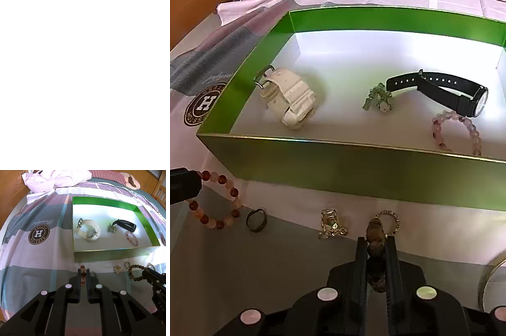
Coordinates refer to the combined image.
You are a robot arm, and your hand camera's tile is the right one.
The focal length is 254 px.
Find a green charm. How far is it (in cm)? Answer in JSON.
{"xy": [378, 102], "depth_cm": 24.9}
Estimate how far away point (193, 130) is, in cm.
26.6
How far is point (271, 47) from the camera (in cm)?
24.2
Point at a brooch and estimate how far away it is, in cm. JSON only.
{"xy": [331, 223], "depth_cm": 19.9}
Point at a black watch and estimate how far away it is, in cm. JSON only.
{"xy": [443, 94], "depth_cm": 23.9}
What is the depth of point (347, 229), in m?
0.199
